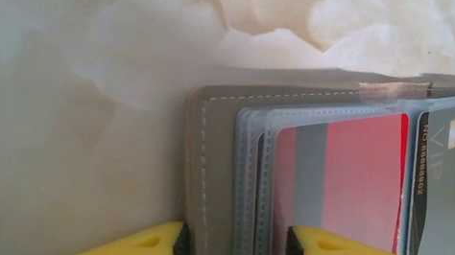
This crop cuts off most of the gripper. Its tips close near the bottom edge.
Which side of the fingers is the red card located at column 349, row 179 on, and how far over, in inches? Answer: 1.3 in right
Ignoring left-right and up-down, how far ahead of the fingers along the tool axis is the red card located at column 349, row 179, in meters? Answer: ~0.025 m
